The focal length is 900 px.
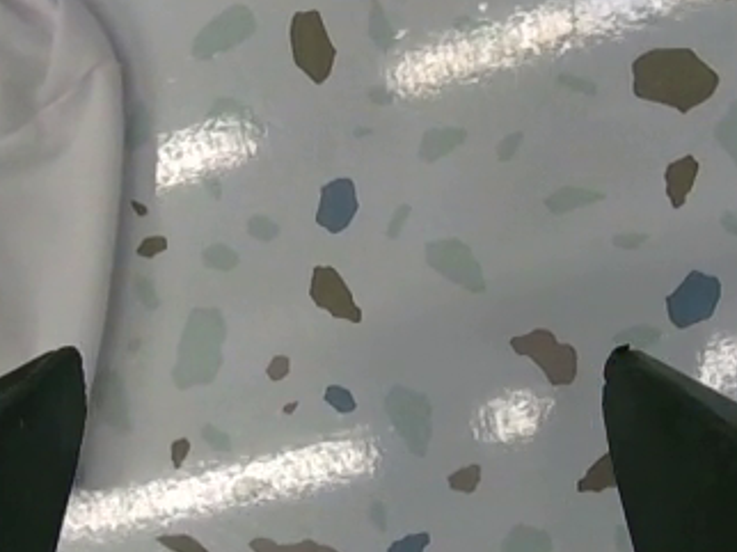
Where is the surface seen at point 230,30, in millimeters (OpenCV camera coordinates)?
(-40, -71, 260)

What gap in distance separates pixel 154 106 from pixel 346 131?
0.199ft

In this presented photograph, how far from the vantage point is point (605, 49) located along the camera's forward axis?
235 mm

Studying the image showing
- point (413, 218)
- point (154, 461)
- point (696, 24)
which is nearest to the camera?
point (696, 24)

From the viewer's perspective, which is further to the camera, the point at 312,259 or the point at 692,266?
the point at 312,259

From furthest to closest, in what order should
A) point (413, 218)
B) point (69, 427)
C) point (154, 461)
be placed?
point (154, 461) > point (413, 218) > point (69, 427)

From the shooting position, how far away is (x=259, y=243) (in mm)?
266

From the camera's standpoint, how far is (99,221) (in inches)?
10.92

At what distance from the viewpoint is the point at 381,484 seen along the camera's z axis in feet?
0.87

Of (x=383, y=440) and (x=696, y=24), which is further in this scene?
(x=383, y=440)

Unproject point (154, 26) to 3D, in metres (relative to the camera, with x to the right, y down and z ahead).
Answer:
(-0.064, -0.074, 0.266)

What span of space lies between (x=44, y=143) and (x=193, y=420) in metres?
0.10

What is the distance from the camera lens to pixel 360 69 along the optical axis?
9.92 inches

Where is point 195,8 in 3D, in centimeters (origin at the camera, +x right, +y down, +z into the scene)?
(-5.1, -7.9, 26.2)

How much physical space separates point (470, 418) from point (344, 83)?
0.331 ft

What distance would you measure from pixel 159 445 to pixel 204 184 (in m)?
0.08

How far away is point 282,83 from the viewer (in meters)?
0.26

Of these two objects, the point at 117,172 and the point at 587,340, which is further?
the point at 117,172

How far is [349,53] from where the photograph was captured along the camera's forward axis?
252mm

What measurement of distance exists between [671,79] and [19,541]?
189 millimetres

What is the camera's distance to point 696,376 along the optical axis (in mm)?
240

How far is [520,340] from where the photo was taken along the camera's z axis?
25.1 centimetres

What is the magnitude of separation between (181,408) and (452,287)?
93 mm
